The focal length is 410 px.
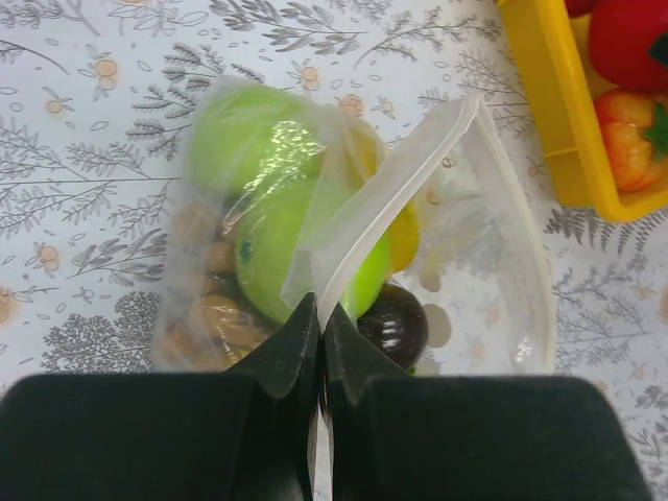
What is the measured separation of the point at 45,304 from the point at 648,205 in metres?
0.43

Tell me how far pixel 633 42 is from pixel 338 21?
0.20 meters

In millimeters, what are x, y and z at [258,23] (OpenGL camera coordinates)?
(-48, 165, -291)

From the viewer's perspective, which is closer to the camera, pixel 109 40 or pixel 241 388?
pixel 241 388

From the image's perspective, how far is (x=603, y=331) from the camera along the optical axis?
0.37 meters

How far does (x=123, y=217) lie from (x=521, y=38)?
0.33 meters

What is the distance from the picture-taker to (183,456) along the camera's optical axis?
0.03 meters

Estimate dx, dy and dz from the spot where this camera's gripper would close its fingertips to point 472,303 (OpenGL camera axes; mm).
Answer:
(117, -21, -174)

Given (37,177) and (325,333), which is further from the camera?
(37,177)

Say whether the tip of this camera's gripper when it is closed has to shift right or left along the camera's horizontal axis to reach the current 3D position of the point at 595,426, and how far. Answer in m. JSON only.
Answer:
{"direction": "right", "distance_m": 0.022}

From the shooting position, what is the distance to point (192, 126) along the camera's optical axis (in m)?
0.28

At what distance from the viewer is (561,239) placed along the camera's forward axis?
352 mm

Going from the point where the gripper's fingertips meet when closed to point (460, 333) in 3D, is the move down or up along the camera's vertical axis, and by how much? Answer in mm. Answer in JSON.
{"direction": "down", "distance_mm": 47}

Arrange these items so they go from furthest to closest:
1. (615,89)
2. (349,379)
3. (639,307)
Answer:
(639,307), (615,89), (349,379)

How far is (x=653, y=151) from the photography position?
28.8cm

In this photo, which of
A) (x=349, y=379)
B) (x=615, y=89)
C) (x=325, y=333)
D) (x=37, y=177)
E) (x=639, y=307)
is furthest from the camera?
(x=639, y=307)

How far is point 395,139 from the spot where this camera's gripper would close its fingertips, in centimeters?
20.6

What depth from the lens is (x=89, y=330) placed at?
281 millimetres

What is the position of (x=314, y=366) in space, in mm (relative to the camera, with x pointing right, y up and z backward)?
(-2, -23, -83)

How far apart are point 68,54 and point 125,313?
0.18 metres

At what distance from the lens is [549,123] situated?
1.051ft

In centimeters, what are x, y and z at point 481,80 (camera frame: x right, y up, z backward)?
(12.6, 14.0, -32.8)

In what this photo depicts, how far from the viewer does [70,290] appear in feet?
0.91

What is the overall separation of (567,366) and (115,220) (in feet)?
1.28

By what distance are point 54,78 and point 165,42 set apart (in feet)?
0.25

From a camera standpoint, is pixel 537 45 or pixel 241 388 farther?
pixel 537 45

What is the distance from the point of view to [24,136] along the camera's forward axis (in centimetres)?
26.6
